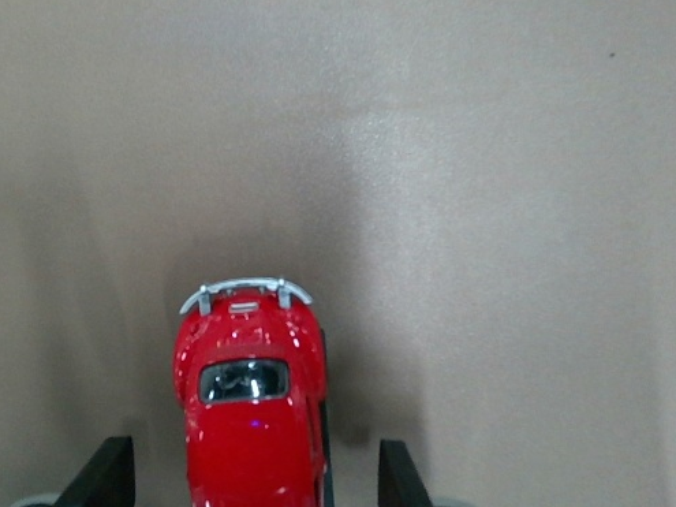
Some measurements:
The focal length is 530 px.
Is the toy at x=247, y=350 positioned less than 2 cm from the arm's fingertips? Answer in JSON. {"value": false}
